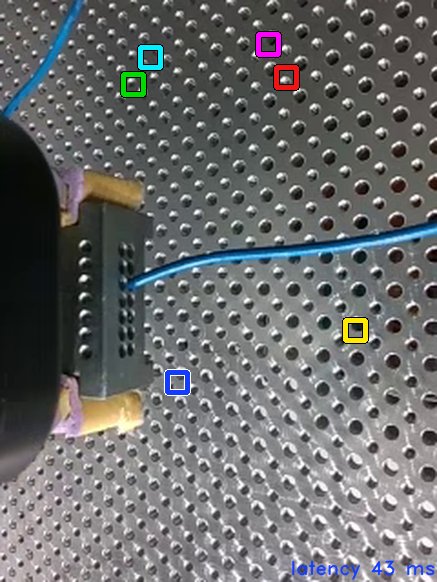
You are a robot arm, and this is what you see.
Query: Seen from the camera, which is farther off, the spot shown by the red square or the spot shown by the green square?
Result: the spot shown by the green square
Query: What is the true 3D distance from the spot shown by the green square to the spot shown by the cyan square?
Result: 23 millimeters
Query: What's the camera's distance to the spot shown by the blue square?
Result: 379 millimeters
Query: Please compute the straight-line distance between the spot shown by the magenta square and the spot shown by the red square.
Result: 27 millimeters
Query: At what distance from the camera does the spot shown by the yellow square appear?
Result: 326 millimeters
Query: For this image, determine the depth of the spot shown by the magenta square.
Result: 354 millimeters
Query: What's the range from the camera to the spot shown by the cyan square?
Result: 396 millimeters
